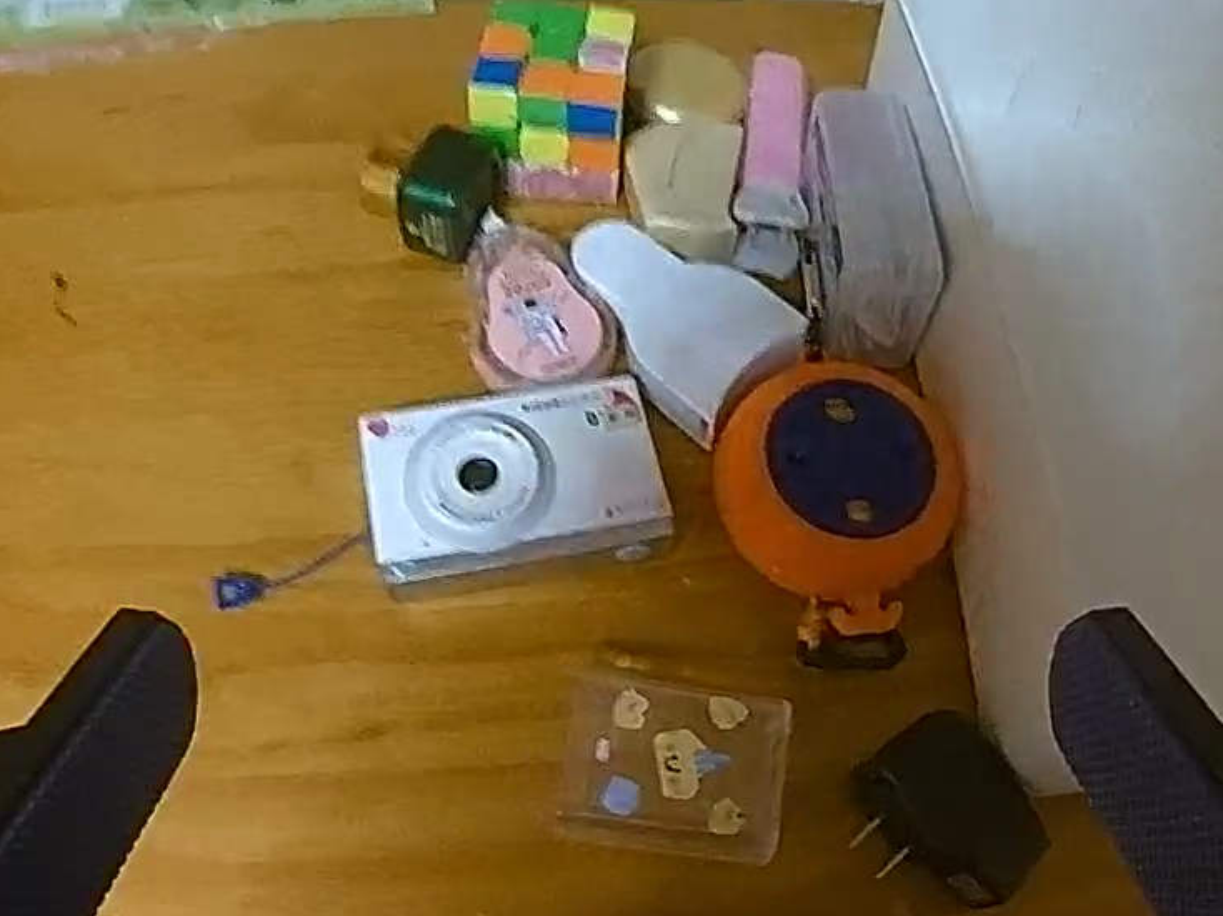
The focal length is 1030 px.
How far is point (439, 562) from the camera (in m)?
0.31
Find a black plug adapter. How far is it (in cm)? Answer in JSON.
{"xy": [938, 786], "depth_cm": 27.3}
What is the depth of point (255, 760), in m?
0.28
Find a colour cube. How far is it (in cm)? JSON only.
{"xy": [549, 72], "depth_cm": 37.6}
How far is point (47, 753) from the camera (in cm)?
7.6
